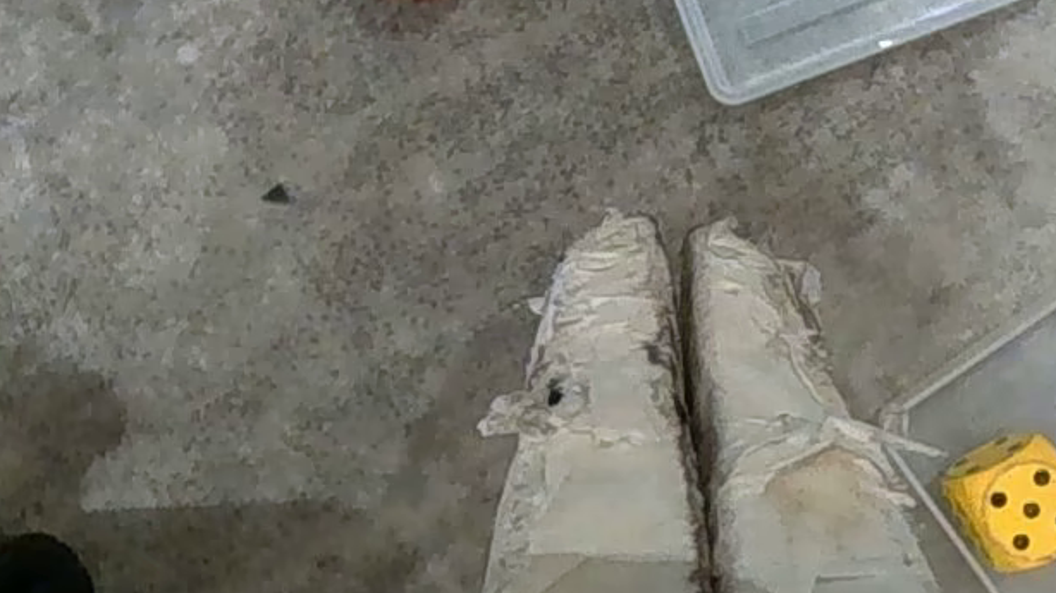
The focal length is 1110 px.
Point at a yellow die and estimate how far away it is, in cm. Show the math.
Pixel: (1012, 489)
Edge pixels: (981, 446), (1055, 558)
Span in the image = √((1055 - 981)² + (558 - 446)²) = 134 px
Actual span ≈ 5.9 cm
Distance = focal length · actual span / span in the image = 1110 · 5.9 / 134 = 48.9 cm
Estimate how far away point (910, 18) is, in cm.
55.0
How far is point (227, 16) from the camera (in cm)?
57.7
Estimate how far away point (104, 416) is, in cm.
58.3
